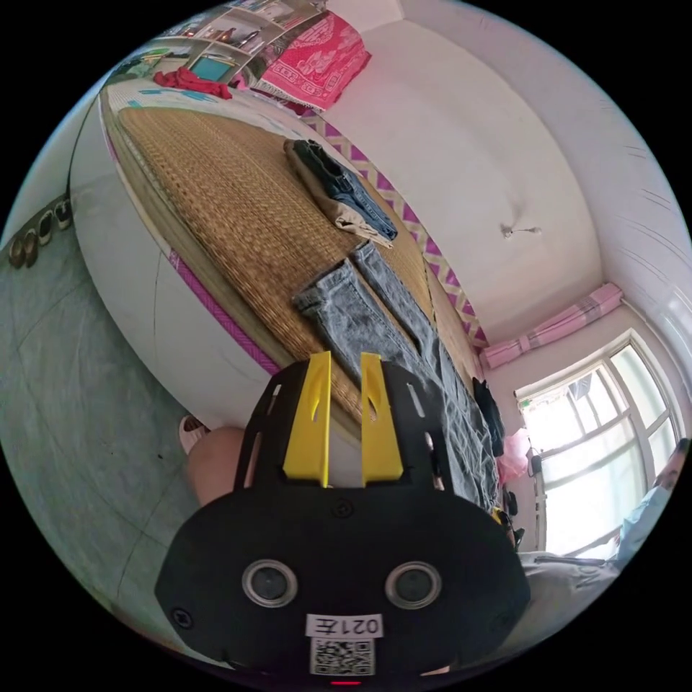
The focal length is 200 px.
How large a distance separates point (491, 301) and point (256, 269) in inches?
113.63

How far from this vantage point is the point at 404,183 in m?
1.694

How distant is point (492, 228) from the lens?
1.705 metres

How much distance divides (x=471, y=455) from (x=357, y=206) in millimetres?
886

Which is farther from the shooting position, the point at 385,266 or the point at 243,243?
the point at 385,266

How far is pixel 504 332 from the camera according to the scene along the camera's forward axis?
2387 mm

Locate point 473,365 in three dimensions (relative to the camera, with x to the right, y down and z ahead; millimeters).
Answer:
(1155, 111, 1665)

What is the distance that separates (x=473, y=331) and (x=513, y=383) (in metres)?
0.908

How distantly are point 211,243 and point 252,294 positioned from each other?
3.01 inches

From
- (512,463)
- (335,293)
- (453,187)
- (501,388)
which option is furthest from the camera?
(501,388)

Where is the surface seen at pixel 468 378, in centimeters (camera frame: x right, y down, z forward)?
(72.1, 15.1, 109.8)

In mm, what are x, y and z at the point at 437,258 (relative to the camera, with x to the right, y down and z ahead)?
(1049, -1119, 2127)

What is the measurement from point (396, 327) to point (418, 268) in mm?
964

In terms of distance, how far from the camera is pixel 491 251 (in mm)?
1869

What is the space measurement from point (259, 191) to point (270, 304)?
0.825 ft

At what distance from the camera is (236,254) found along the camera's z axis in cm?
19.3

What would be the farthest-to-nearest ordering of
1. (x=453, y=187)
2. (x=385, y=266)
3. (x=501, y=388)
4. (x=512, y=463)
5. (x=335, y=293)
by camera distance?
(x=501, y=388), (x=453, y=187), (x=512, y=463), (x=385, y=266), (x=335, y=293)

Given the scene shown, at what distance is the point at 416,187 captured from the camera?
5.562ft

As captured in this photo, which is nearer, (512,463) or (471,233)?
(512,463)

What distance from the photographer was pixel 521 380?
1.942 metres

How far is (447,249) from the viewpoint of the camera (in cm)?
203.7

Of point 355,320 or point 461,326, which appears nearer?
point 355,320

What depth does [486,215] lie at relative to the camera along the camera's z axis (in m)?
1.639
